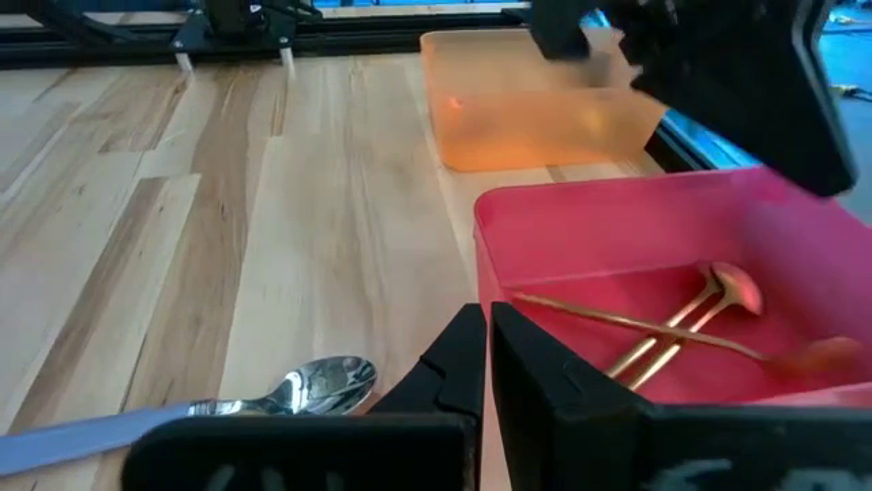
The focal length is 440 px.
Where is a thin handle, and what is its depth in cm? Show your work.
Location: (41, 448)
Edges: (90, 418), (98, 452)
Apparent size = sqrt((98 - 90)**2 + (452 - 418)**2) = 35 px
Real size ~ 1.6 cm
Depth = focal length * real size / apparent size = 440 * 1.6 / 35 = 20.1 cm
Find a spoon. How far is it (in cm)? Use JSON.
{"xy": [324, 388], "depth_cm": 19.9}
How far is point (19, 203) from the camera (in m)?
0.31
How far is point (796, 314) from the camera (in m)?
0.24
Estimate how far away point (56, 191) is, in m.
0.32
